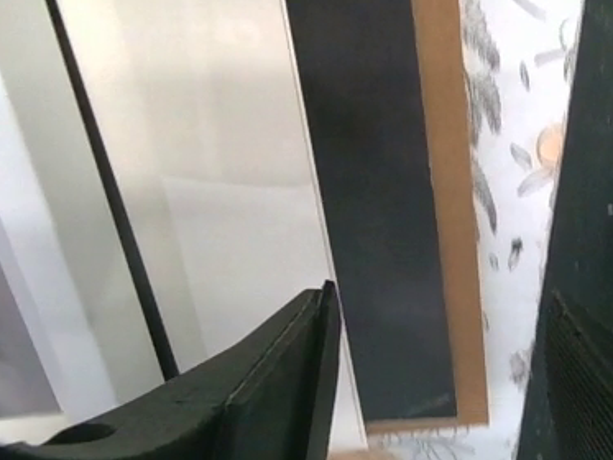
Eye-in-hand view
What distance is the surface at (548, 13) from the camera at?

15.6 cm or so.

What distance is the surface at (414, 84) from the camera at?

16.7 cm or so.

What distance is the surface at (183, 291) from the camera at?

20.7 cm or so.

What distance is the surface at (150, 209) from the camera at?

19.5 cm or so.

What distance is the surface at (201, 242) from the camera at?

19.8 cm or so.

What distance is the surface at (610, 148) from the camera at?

18.4 cm or so.

